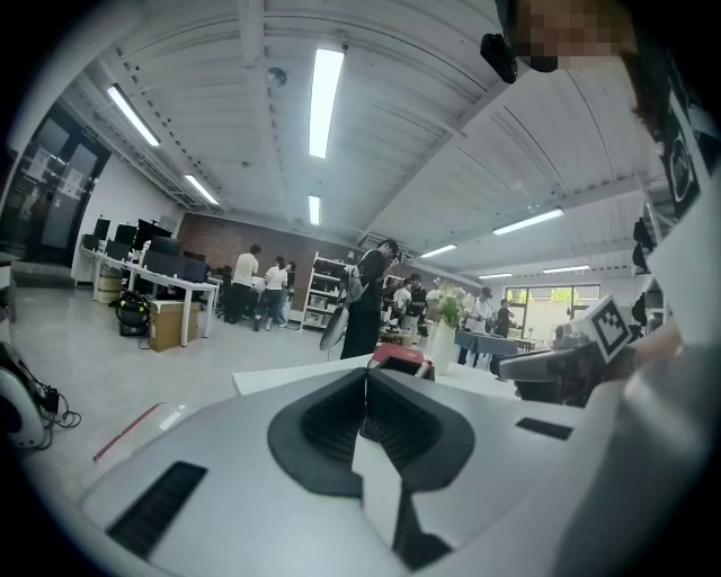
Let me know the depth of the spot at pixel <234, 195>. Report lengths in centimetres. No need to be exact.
334
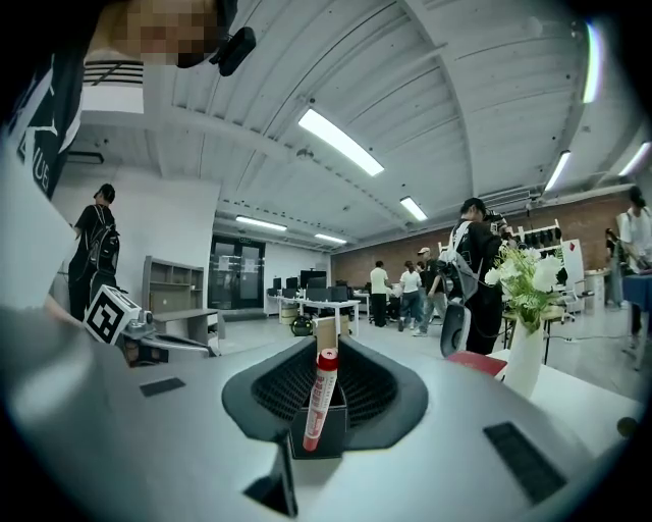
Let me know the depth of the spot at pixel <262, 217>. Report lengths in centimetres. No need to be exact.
356
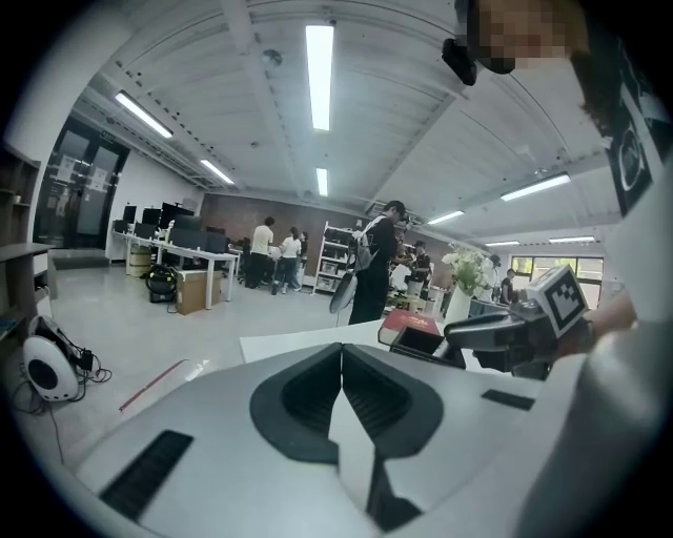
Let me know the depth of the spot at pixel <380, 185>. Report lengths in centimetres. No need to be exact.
331
